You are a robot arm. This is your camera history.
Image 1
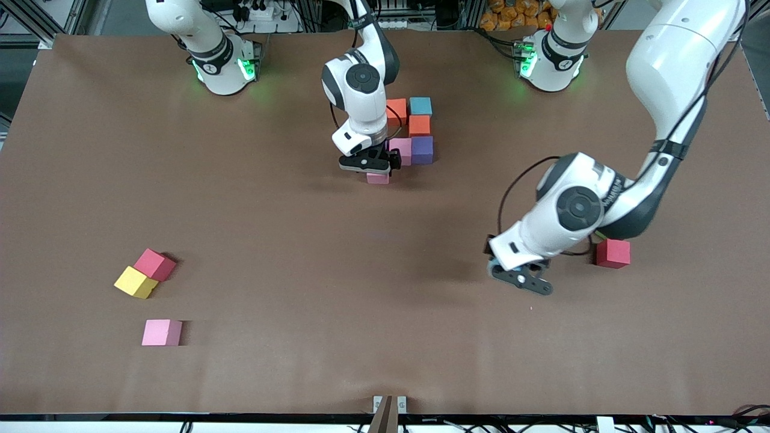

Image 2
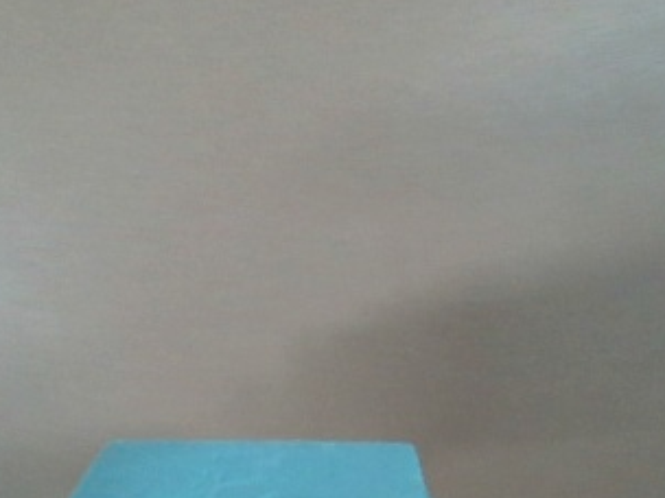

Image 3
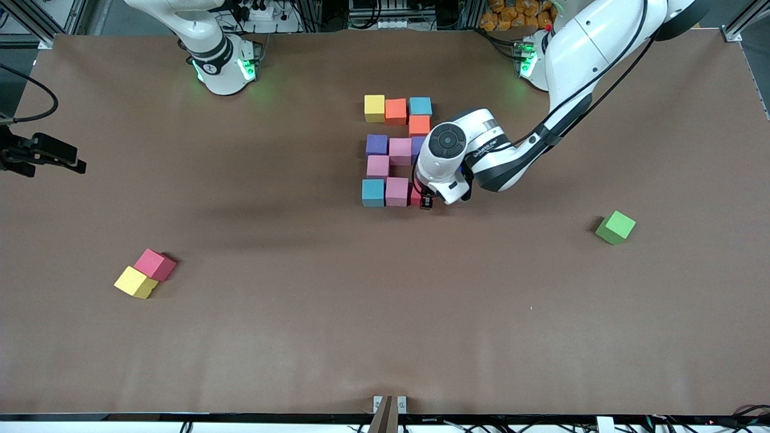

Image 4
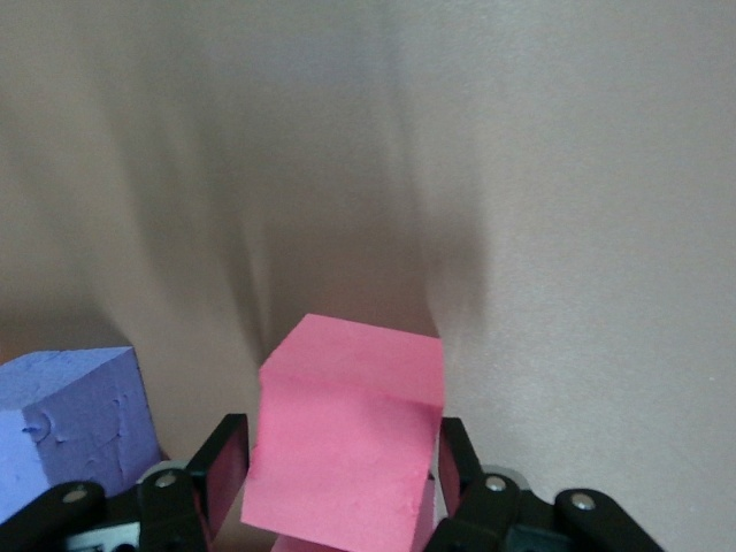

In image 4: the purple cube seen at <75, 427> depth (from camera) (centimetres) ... 17.8
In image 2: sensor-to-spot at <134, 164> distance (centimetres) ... 28.8
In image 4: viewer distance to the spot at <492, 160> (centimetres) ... 17.2
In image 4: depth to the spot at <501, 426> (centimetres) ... 19.5
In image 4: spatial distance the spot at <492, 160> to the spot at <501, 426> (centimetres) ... 11.3
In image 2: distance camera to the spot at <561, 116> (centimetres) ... 30.0
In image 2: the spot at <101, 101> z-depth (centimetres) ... 28.6
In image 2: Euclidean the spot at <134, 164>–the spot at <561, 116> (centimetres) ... 14.7
